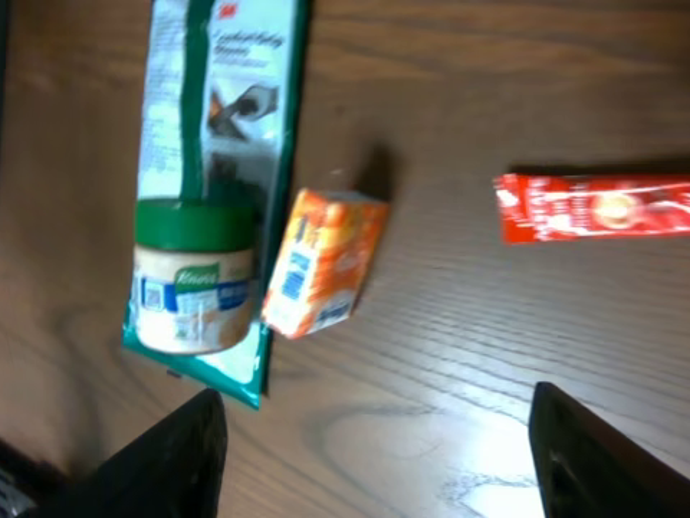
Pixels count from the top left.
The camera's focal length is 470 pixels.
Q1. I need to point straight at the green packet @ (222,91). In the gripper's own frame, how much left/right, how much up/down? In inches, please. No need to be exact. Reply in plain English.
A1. Move the gripper 4 inches left and 2 inches up.

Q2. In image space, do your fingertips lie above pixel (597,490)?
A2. Yes.

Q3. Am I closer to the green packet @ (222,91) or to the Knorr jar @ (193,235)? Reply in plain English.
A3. The Knorr jar is the closer one.

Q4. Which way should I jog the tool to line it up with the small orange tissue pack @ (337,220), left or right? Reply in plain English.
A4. The small orange tissue pack @ (337,220)? left.

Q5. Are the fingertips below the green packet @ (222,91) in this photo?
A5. Yes.

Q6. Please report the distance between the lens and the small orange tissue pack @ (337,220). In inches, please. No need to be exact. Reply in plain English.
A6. Close to 9 inches.

